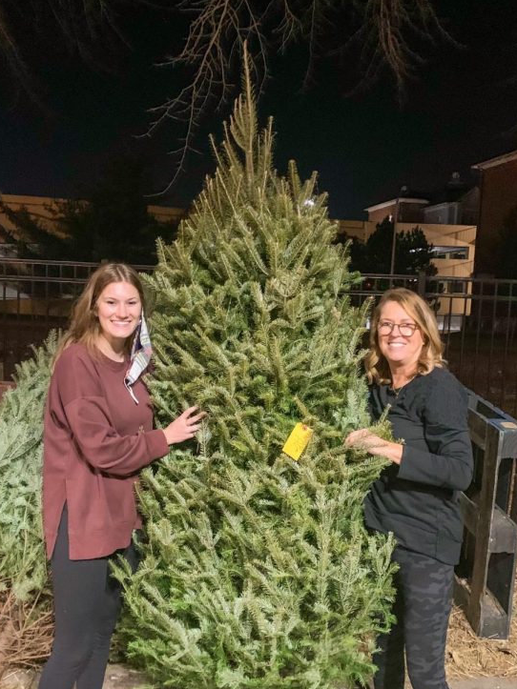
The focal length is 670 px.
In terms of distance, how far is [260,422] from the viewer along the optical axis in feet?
8.44

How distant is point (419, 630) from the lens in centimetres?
258

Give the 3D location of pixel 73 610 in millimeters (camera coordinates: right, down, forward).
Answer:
(-714, 1029, 2543)

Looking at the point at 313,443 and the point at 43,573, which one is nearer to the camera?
the point at 313,443

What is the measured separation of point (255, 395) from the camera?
261cm

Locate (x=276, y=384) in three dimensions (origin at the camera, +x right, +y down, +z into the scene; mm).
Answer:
(68, 155, 2576)

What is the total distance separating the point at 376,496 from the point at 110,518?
1.07 metres

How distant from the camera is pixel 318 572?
2.48m

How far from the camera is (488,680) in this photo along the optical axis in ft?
11.3

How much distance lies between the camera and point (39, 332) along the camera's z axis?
48.0ft

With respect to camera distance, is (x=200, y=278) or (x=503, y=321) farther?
(x=503, y=321)

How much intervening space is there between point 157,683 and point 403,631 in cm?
114

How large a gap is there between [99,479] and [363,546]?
3.57 ft

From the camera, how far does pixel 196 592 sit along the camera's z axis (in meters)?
2.59

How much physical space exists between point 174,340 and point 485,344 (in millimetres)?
16502

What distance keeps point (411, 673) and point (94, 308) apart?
191 cm

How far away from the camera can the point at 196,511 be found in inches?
105

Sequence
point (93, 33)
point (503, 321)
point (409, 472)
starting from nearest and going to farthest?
point (409, 472)
point (93, 33)
point (503, 321)

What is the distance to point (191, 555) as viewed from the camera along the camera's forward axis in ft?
8.51

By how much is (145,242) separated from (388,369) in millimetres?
21501

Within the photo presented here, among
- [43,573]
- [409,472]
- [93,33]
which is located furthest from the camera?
[93,33]

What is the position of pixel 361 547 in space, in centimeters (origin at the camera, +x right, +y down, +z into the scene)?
(42, 82, 267)
